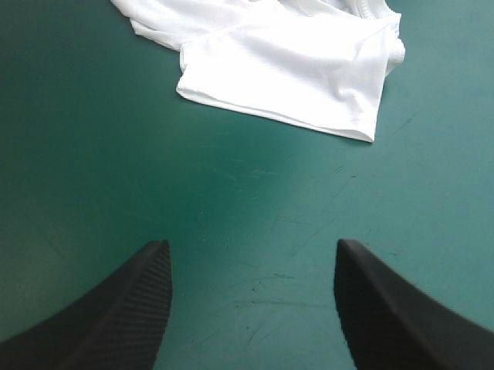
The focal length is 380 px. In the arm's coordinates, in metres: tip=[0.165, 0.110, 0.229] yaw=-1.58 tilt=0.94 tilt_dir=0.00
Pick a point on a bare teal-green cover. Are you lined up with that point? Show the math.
Bare teal-green cover: at (116, 154)
Spot straight below the gripper: (247, 344)
Error right in the image ≈ -0.113 m
Error up in the image ≈ 0.145 m
Image right, in the arm's axes = (cos(yaw), sin(yaw)) = (cos(-1.58), sin(-1.58)) = (-0.009, -1.000)
Image up, in the arm's axes = (-sin(yaw), cos(yaw)) = (1.000, -0.009)
Move = error right × image right + error up × image up = -0.113 × (-0.009, -1.000) + 0.145 × (1.000, -0.009) = (0.146, 0.112) m
Target = tip + move = (0.165, 0.110) + (0.146, 0.112) = (0.311, 0.222) m
Distance to move = √(0.146² + 0.112²) = 0.184 m
Lined up (within 0.02 m)? 0.184 ≥ 0.02, so no
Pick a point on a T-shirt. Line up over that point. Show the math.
T-shirt: at (301, 69)
Spot straight below the gripper: (247, 344)
Error right in the image ≈ 0.049 m
Error up in the image ≈ 0.243 m
Image right, in the arm's axes = (cos(yaw), sin(yaw)) = (cos(-1.58), sin(-1.58)) = (-0.009, -1.000)
Image up, in the arm's axes = (-sin(yaw), cos(yaw)) = (1.000, -0.009)
Move = error right × image right + error up × image up = 0.049 × (-0.009, -1.000) + 0.243 × (1.000, -0.009) = (0.243, -0.051) m
Target = tip + move = (0.165, 0.110) + (0.243, -0.051) = (0.408, 0.059) m
Distance to move = √(0.243² + (-0.051)²) = 0.248 m
Lined up to begin with (within 0.02 m)? 0.248 ≥ 0.02, so no
